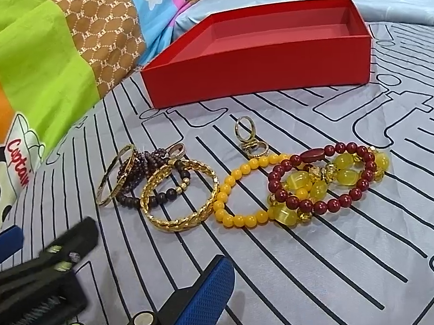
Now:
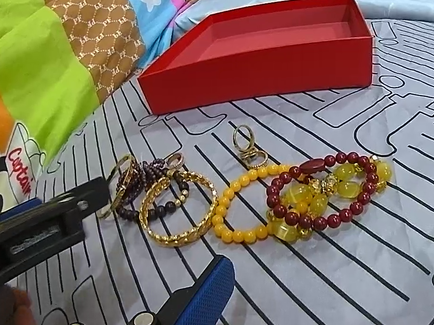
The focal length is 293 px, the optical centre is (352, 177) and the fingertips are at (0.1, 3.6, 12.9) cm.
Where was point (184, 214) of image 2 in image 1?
[185, 200]
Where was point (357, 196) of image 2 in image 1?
[356, 183]
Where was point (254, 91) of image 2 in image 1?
[255, 87]
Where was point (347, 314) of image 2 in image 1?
[347, 296]
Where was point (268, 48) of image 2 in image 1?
[270, 45]
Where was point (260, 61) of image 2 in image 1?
[261, 57]
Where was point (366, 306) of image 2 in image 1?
[365, 288]
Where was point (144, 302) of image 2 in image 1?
[144, 289]
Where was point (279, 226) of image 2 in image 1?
[280, 210]
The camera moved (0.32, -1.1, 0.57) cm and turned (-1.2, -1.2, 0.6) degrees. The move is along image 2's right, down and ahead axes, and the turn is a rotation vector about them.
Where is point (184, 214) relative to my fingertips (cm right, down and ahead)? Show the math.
Match in image 1: (185, 200)
Lens distortion: large, but it has little effect on this depth
Corrected for the turn = (185, 200) rotated by (1.2, 1.2, -0.6) degrees = (193, 195)
Parallax in y = 195 - 214 = -19 px
Pixels from centre = 195 - 177 = 18 px
Depth = (focal length * move down - pixels from centre * move ahead) / parallax = (293 * (-1.1) - 18 * 0.57) / (-19) = (-322.3 - 10.26) / (-19) = -332.56 / (-19) = 17.5 cm
Right of the camera: about -11.5 cm
Down from the camera: about 2.5 cm
Offset = (right, down, depth) - fingertips = (-11.5, 2.5, 17.5) - (0.1, 3.6, 12.9) = (-11.6, -1.1, 4.6) cm
If I closed now, would that point be between the fingertips? no
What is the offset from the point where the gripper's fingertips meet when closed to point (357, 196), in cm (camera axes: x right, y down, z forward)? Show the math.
Match in image 1: (356, 183)
Lens distortion: small
Corrected for the turn = (356, 183) rotated by (1.2, 1.2, -0.6) degrees = (362, 177)
Parallax in y = 177 - 196 = -19 px
Pixels from centre = 177 - 177 = 0 px
Depth = (focal length * move down - pixels from centre * move ahead) / parallax = (293 * (-1.1) - 0 * 0.57) / (-19) = (-322.3 - 0) / (-19) = -322.3 / (-19) = 17.0 cm
Right of the camera = (x - centre x) * depth / focal length = (357 - 352) * 17.0 / 293 = 0.3 cm
Down from the camera = (y - centre y) * depth / focal length = (196 - 177) * 17.0 / 293 = 1.1 cm
Offset = (right, down, depth) - fingertips = (0.3, 1.1, 17.0) - (0.1, 3.6, 12.9) = (0.2, -2.5, 4.1) cm
If I closed now, would that point be between the fingertips? no
